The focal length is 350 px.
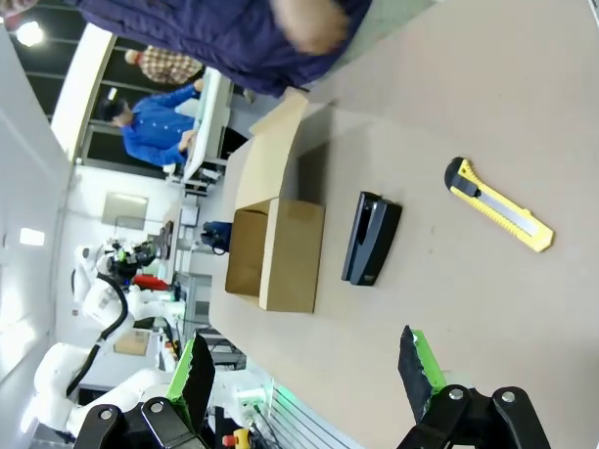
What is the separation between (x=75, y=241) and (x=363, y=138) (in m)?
6.156

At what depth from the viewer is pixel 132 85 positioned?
568.3 centimetres

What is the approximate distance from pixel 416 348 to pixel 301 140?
639mm

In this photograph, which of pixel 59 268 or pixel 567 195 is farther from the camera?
pixel 59 268

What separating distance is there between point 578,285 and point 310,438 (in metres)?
0.748

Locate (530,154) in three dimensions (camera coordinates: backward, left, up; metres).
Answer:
(-0.275, -0.212, 0.066)

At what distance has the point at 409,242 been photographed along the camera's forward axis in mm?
410

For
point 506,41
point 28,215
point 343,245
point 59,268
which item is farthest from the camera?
point 59,268

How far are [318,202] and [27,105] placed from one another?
383.2cm

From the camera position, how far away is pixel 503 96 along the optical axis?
30.6 cm

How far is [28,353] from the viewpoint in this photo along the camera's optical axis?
346.8 cm

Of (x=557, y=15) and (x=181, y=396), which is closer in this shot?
(x=181, y=396)

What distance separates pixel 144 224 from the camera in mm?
5854

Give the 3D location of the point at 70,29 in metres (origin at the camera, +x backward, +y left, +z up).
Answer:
(-4.748, 4.069, 3.525)

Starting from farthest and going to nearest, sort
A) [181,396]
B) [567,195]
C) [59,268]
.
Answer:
1. [59,268]
2. [567,195]
3. [181,396]

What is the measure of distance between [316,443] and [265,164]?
0.643 meters

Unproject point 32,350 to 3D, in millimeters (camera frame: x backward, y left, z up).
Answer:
(-3645, 3627, -1679)

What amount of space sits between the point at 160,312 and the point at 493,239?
8.887ft

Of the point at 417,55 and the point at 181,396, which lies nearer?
the point at 181,396

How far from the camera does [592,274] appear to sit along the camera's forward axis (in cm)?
20.8

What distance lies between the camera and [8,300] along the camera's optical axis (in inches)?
113.68

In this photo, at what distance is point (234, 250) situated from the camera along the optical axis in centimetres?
75.8

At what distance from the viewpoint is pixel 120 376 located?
15.869 feet
